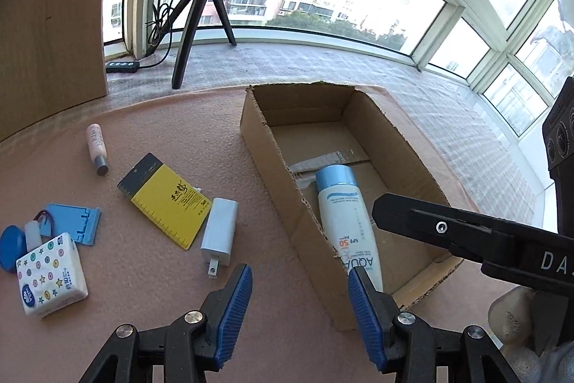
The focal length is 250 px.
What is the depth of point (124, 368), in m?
0.046
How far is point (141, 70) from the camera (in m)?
0.299
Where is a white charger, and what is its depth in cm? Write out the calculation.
Pixel: (219, 230)
Opposite edges: (203, 235), (233, 240)
Size in the image = sqrt((233 - 203)^2 + (240 - 235)^2) = 30 px
True size: about 2.4 cm
Distance from the camera = focal length * true size / size in the image = 250 * 2.4 / 30 = 20.0 cm
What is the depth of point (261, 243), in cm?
22.4
